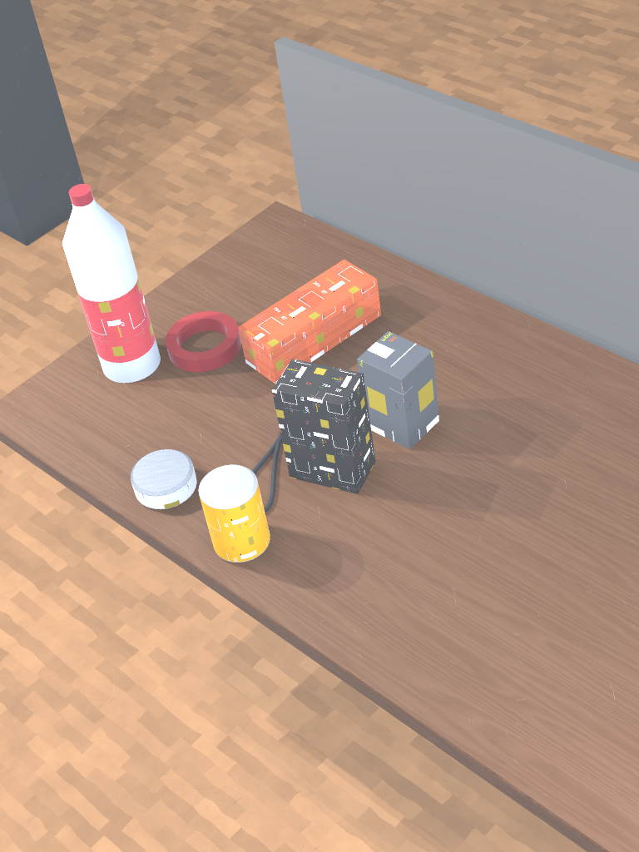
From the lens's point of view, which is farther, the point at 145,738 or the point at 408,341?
the point at 145,738

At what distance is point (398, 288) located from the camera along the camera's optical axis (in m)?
2.06

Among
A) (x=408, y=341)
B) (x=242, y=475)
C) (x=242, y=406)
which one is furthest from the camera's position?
(x=242, y=406)

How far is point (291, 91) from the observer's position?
7.109ft

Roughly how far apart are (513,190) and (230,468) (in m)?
0.61

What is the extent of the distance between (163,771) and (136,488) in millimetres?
666

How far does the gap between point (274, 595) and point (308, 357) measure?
425 millimetres

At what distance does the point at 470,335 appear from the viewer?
1.96 metres

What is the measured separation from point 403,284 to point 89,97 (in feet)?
6.80

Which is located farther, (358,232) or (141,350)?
(358,232)

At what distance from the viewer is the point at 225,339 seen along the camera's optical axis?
6.523 feet

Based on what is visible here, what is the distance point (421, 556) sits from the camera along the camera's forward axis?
1680 millimetres

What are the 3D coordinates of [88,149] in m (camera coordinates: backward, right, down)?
(-3.645, -0.625, -0.749)

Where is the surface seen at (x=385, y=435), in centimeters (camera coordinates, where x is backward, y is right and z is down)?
(-183.2, 9.0, 1.3)

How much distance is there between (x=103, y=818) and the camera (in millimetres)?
2183

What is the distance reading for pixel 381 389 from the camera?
176.9cm

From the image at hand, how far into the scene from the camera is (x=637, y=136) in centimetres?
336.2
